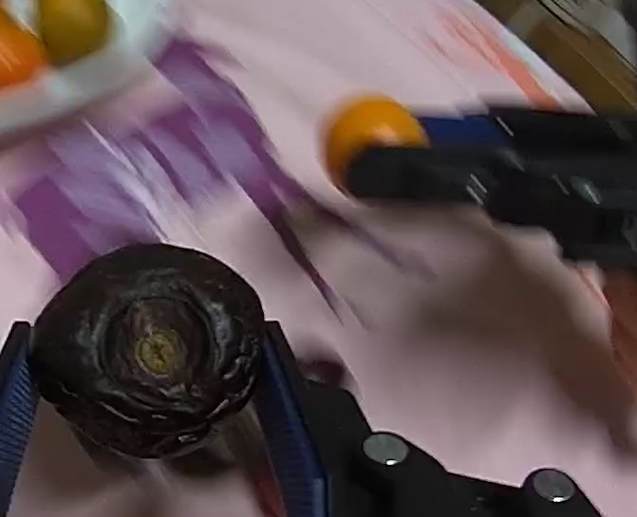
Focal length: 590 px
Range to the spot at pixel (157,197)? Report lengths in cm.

22.5

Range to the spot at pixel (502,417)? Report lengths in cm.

24.4

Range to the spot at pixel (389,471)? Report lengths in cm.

8.1

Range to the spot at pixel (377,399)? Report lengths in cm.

22.2

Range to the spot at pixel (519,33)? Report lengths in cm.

121.3

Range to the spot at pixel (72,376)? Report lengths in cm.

9.7

